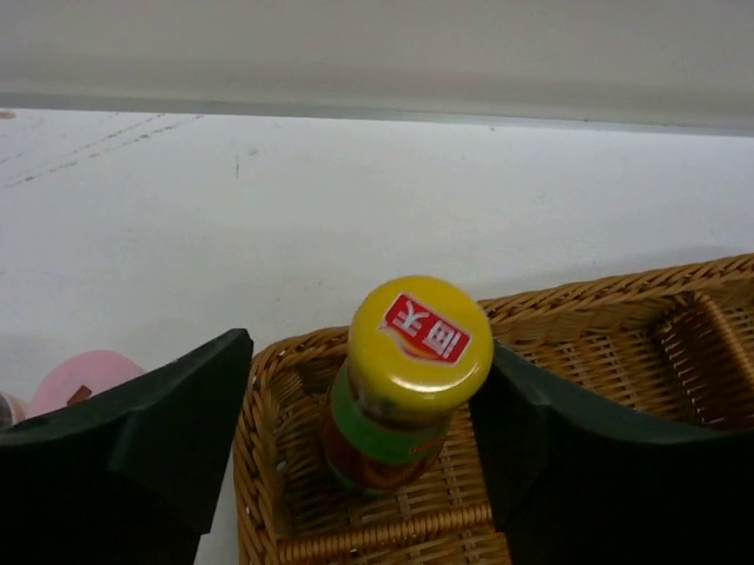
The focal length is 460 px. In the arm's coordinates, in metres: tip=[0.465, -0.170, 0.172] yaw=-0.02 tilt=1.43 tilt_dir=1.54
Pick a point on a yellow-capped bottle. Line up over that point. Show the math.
Yellow-capped bottle: pixel (420, 336)
Going straight down, the gripper lands at: (351, 445)
Offset right in the image: about 0.014 m
Offset up in the image: about -0.020 m (measured in the arm's xy plane; from this camera angle, the point appears above the landing spot)
Image right, in the arm's axes = (cos(yaw), sin(yaw)) = (cos(-0.02), sin(-0.02)) = (1.000, -0.020)
Image up, in the arm's axes = (-sin(yaw), cos(yaw)) = (0.020, 1.000)
Move = offset right * image right + offset up * image up = 0.014 * (1.000, -0.020) + (-0.020) * (0.020, 1.000) = (0.014, -0.020) m
New position = tip + move = (0.465, -0.170) + (0.014, -0.020) = (0.479, -0.190) m
Distance to move = sqrt(0.014^2 + (-0.020)^2) = 0.024 m
Lined up to begin with (within 0.02 m)? 0.024 >= 0.02, so no
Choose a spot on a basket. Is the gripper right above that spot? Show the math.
Basket: pixel (655, 340)
Going straight down, the gripper lands at: (351, 445)
Offset right in the image: about 0.200 m
Offset up in the image: about 0.062 m
Image right, in the arm's axes = (cos(yaw), sin(yaw)) = (cos(-0.02), sin(-0.02)) = (1.000, -0.020)
Image up, in the arm's axes = (-sin(yaw), cos(yaw)) = (0.020, 1.000)
Move = offset right * image right + offset up * image up = 0.200 * (1.000, -0.020) + 0.062 * (0.020, 1.000) = (0.201, 0.058) m
New position = tip + move = (0.465, -0.170) + (0.201, 0.058) = (0.666, -0.112) m
Distance to move = sqrt(0.201^2 + 0.058^2) = 0.209 m
Lined up (within 0.02 m)? 0.209 >= 0.02, so no
